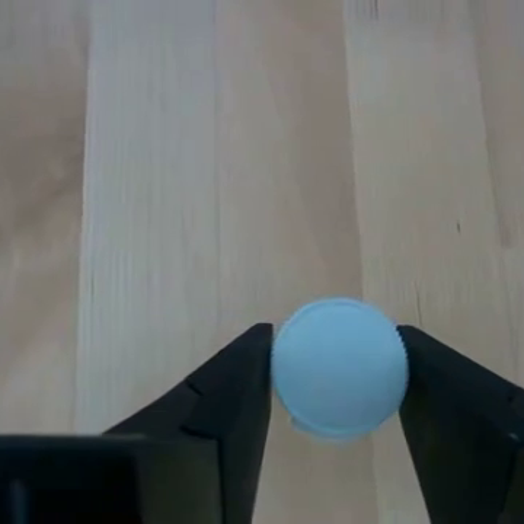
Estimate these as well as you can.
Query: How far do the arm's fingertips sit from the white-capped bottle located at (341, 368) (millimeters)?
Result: 20 millimeters.
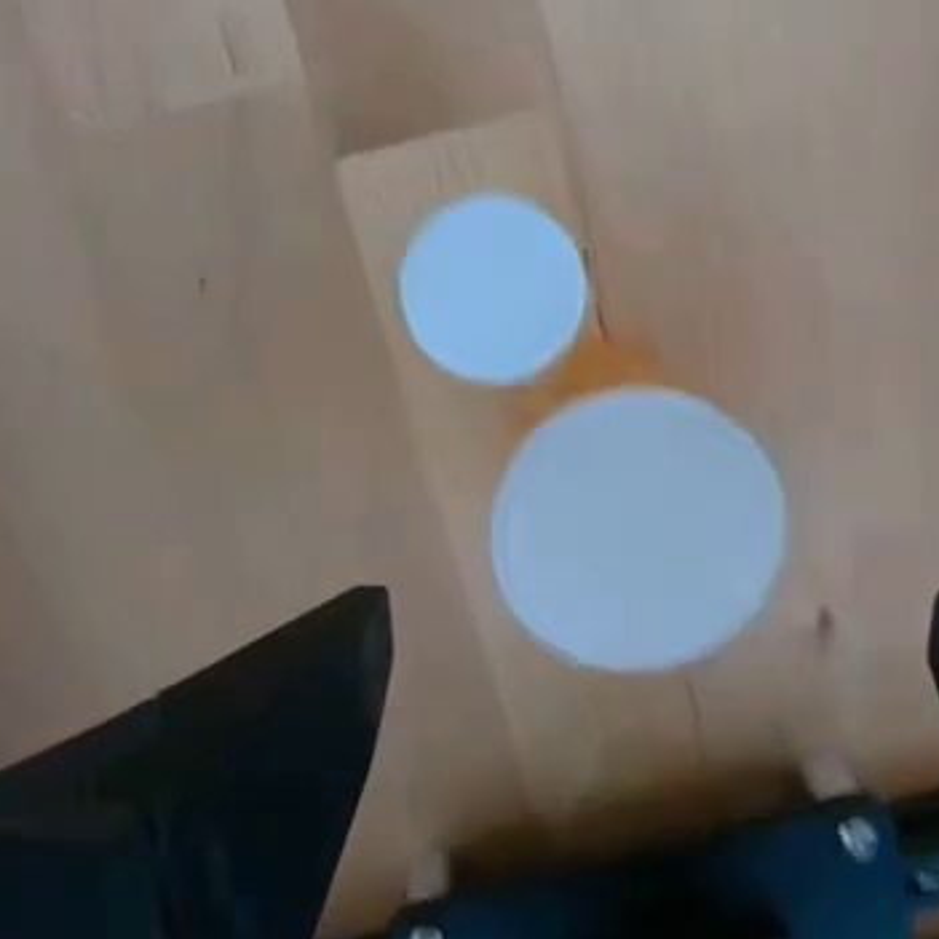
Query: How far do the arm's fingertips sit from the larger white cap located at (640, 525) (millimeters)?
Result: 23 millimeters.
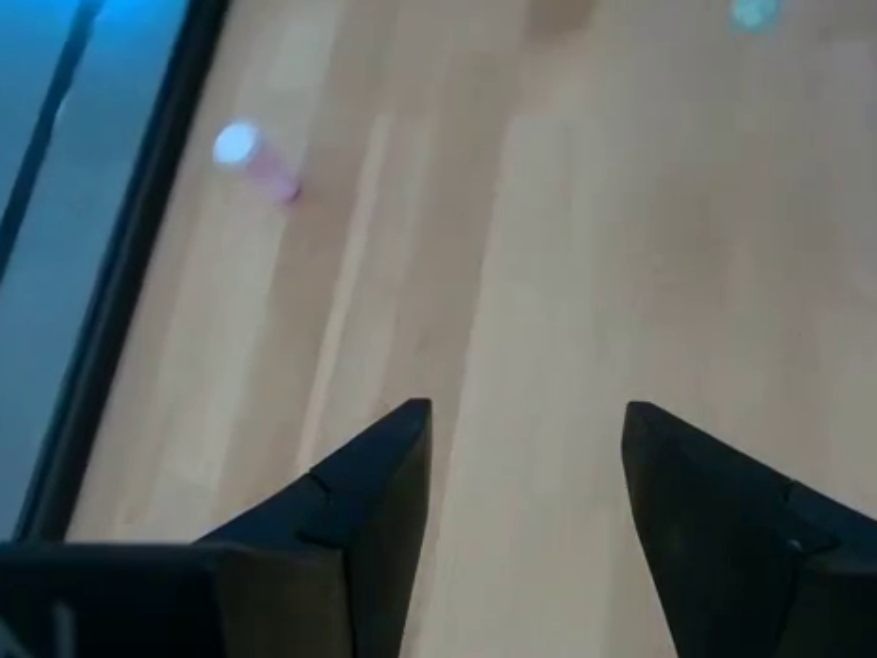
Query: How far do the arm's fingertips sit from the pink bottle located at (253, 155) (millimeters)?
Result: 318 millimeters.
